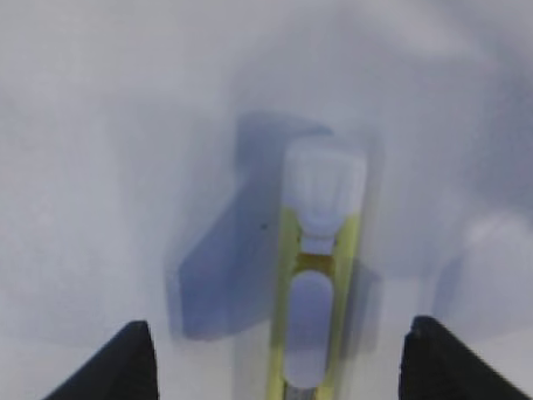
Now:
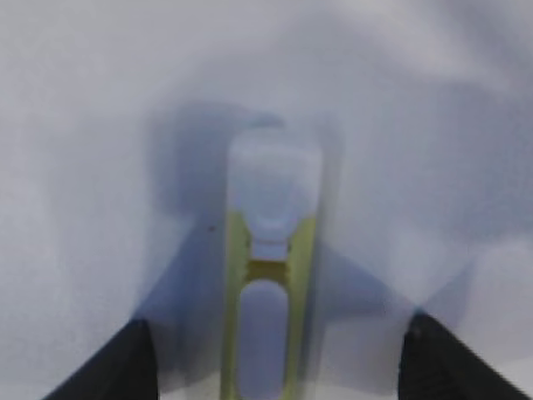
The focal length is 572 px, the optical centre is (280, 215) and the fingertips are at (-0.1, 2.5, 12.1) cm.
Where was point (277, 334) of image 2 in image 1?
[322, 320]
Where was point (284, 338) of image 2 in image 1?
[328, 324]
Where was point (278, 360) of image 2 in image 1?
[322, 347]
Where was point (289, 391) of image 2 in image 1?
[330, 374]
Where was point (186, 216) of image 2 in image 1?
[243, 214]
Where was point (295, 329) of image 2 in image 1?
[338, 316]
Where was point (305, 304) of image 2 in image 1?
[348, 292]
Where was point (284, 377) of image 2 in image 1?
[327, 362]
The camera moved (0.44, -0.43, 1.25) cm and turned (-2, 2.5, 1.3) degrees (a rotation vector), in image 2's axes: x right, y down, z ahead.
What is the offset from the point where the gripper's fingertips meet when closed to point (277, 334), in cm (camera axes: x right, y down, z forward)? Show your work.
In image 1: (322, 320)
Lens distortion: small
Without the rotation = (322, 320) rotated by (2, -2.5, -1.3) degrees = (299, 299)
Parallax in y = 299 - 334 = -35 px
Pixels from centre = 299 - 215 = 84 px
Depth = (focal length * move down - pixels from centre * move ahead) / parallax = (572 * (-0.43) - 84 * 1.25) / (-35) = (-245.96 - 105) / (-35) = -350.96 / (-35) = 10.0 cm
Right of the camera = (x - centre x) * depth / focal length = (277 - 280) * 10.0 / 572 = -0.1 cm
Down from the camera = (y - centre y) * depth / focal length = (334 - 215) * 10.0 / 572 = 2.1 cm
From the fingertips = (right, down, depth) - fingertips = (-0.1, 2.1, 10.0) - (-0.1, 2.5, 12.1) = (0.0, -0.4, -2.1) cm
Between the fingers? maybe
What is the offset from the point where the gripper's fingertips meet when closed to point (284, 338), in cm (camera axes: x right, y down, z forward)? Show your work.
In image 1: (328, 324)
Lens distortion: small
Without the rotation = (328, 324) rotated by (2, -2.5, -1.3) degrees = (305, 302)
Parallax in y = 302 - 338 = -36 px
Pixels from centre = 302 - 215 = 87 px
Depth = (focal length * move down - pixels from centre * move ahead) / parallax = (572 * (-0.43) - 87 * 1.25) / (-36) = (-245.96 - 108.75) / (-36) = -354.71 / (-36) = 9.9 cm
Right of the camera = (x - centre x) * depth / focal length = (284 - 280) * 9.9 / 572 = 0.1 cm
Down from the camera = (y - centre y) * depth / focal length = (338 - 215) * 9.9 / 572 = 2.1 cm
From the fingertips = (right, down, depth) - fingertips = (0.1, 2.1, 9.9) - (-0.1, 2.5, 12.1) = (0.2, -0.4, -2.2) cm
Between the fingers? maybe
